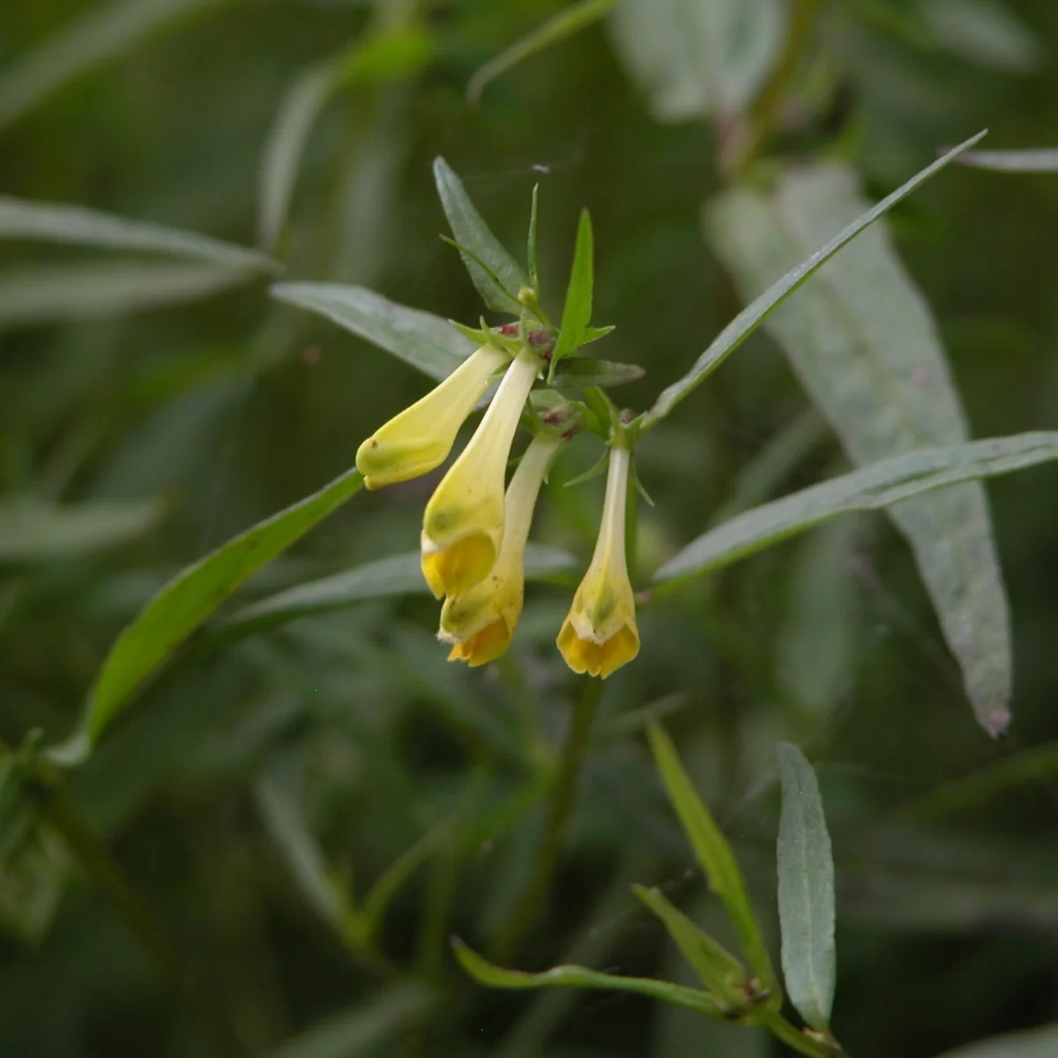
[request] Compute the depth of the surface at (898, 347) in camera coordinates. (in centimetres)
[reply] 12.8 cm
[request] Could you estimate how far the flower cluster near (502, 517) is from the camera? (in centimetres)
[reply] 9.9 cm
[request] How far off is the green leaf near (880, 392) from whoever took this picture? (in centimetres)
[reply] 12.6 cm
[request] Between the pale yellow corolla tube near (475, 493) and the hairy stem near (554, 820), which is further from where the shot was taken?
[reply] The hairy stem
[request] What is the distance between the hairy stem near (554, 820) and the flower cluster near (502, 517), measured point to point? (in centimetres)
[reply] 3.9 cm
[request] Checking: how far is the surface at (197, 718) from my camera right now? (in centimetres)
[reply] 16.0 cm
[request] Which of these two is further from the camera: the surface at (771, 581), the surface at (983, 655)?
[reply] The surface at (771, 581)
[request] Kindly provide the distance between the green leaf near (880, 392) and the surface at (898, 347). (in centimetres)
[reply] 0.4 cm
